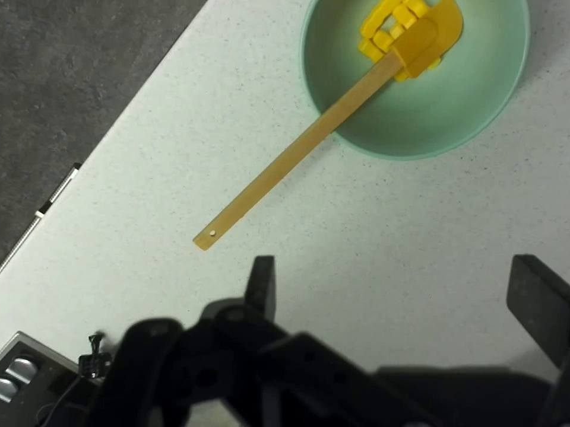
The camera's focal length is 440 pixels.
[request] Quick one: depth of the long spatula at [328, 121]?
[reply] From the look of it, the long spatula at [328, 121] is 35.0 cm from the camera.
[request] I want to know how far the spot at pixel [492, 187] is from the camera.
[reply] Relative to the camera, the spot at pixel [492, 187] sits at a depth of 46.3 cm.
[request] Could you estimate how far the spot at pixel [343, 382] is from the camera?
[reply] From the viewpoint of this photo, the spot at pixel [343, 382] is 8.4 cm away.
